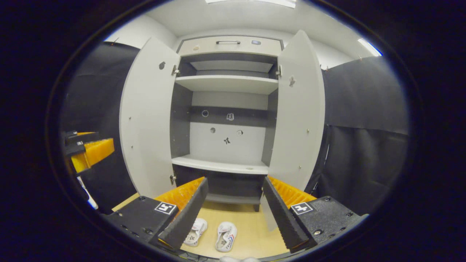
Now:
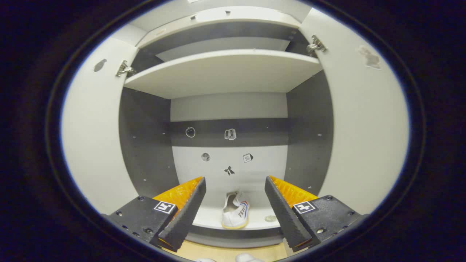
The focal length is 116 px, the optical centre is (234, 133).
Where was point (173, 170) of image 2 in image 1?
[188, 138]
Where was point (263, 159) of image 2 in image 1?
[249, 135]
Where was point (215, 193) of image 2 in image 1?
[215, 154]
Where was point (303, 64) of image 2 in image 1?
[271, 82]
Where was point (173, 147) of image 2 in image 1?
[191, 123]
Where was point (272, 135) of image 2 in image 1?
[255, 120]
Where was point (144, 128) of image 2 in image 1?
[179, 107]
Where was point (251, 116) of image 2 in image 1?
[244, 107]
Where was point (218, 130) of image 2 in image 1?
[222, 113]
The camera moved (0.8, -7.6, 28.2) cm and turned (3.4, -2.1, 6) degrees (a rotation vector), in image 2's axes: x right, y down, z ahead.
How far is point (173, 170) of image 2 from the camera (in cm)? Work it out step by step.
Same point in image 1: (188, 138)
Lens distortion: too large to triangulate
Estimated depth: about 45.2 cm
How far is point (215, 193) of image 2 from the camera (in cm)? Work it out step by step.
Same point in image 1: (215, 154)
Lens distortion: too large to triangulate
Estimated depth: about 46.0 cm
